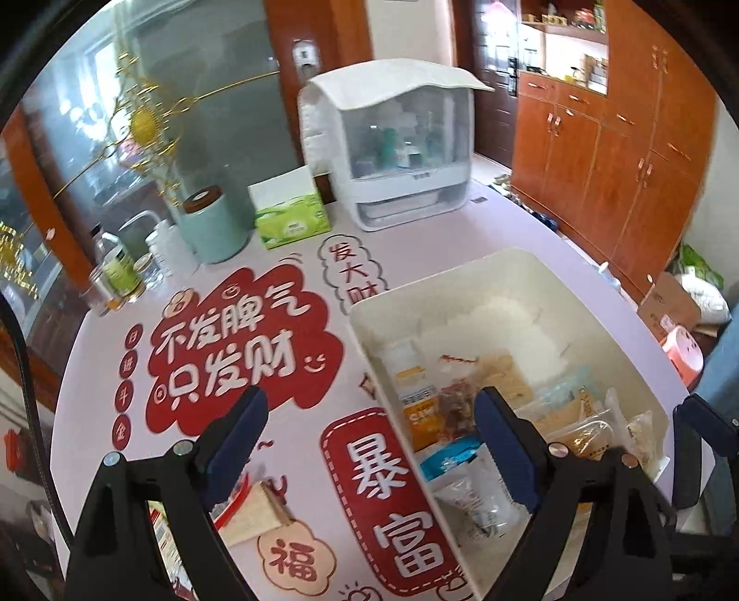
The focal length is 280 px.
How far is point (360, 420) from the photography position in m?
0.288

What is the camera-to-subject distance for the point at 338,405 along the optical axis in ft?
0.995

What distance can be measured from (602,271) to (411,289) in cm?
164.2

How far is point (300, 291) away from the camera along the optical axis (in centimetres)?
42.7

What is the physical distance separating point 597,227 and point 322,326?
5.978ft

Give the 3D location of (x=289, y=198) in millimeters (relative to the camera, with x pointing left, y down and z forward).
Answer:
(146, -216, 489)

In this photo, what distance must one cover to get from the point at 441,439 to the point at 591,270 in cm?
41.4

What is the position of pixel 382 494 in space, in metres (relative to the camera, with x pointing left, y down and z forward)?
(-0.014, 0.175, 0.235)

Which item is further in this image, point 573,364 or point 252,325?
point 252,325

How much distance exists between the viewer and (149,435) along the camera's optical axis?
28.3cm

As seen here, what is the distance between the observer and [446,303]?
32.6 cm

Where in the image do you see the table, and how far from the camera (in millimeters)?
(287, 462), 264 millimeters

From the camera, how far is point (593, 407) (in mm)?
216

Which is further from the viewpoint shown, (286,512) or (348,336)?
(348,336)

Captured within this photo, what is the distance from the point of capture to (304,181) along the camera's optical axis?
489 millimetres

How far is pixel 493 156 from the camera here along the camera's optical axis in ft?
8.007

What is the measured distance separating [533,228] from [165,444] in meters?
0.717

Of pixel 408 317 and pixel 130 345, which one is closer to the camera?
pixel 408 317
